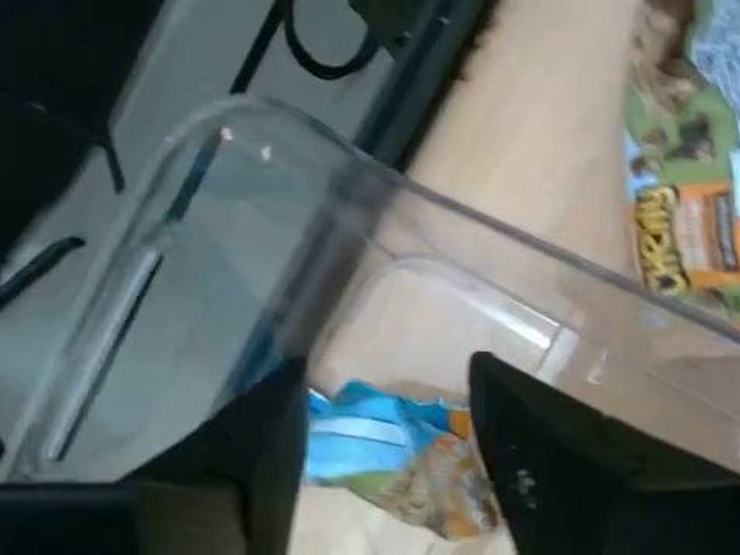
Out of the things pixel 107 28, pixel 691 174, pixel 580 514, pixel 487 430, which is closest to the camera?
pixel 580 514

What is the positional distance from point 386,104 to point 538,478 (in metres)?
0.160

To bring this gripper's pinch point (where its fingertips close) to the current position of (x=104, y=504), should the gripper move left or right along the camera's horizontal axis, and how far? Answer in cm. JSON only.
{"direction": "left", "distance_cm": 2.2}

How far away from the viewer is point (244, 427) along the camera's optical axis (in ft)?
0.231

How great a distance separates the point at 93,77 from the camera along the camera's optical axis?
163.2 cm

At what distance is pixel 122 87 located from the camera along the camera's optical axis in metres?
1.723

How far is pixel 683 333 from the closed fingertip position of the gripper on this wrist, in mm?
94

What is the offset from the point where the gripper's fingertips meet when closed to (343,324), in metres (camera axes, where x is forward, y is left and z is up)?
(0.099, 0.015, 0.000)

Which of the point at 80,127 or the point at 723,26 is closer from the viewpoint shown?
the point at 723,26

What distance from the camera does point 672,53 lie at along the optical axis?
154 millimetres

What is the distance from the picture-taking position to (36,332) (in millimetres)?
1749

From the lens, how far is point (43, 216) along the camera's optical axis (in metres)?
1.844

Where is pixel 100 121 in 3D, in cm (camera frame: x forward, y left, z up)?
(176.4, 98.7, 57.4)

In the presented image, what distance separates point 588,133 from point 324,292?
0.115 metres

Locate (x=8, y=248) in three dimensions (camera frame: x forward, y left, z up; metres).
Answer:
(1.870, 1.431, 0.113)

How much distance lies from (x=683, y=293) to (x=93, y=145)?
203.2 cm

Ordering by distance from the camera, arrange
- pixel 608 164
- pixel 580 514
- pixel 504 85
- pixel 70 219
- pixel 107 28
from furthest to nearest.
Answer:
1. pixel 70 219
2. pixel 107 28
3. pixel 504 85
4. pixel 608 164
5. pixel 580 514

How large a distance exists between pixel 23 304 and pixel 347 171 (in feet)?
6.857

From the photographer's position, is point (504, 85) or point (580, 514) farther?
point (504, 85)

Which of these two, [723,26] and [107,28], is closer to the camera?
[723,26]

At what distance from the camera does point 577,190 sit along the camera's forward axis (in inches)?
7.04

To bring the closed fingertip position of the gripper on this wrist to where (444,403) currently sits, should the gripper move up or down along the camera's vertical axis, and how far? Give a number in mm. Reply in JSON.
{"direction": "down", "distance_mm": 24}

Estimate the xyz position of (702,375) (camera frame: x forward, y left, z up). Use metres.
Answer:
(0.152, -0.097, -0.029)

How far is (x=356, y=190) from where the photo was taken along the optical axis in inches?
8.08

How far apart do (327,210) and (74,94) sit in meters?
1.837

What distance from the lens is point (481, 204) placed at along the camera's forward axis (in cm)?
19.3

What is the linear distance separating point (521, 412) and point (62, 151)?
6.750ft
